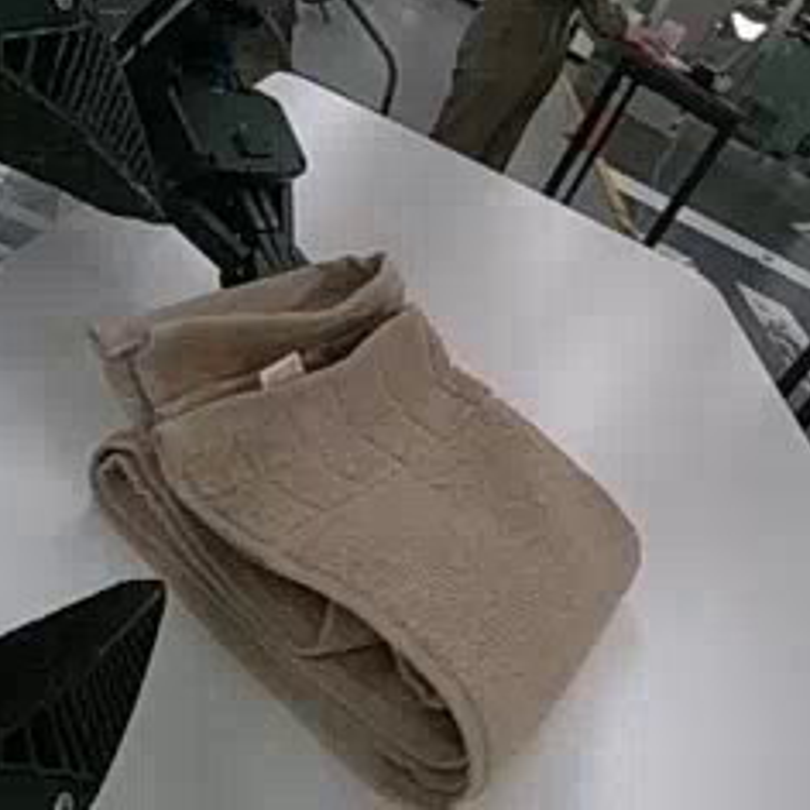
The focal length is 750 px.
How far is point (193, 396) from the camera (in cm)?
30.4
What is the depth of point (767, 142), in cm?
692.4
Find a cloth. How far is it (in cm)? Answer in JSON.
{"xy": [516, 39], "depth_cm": 201.3}
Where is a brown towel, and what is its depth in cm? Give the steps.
Location: (396, 547)
Edges: (202, 360), (550, 701)
Apparent span = sqrt((550 - 202)^2 + (701 - 360)^2) = 487 px
True span ≈ 19.3 cm
Depth = focal length * true span / apparent span = 750 * 19.3 / 487 = 29.7 cm
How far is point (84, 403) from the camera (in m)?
0.316
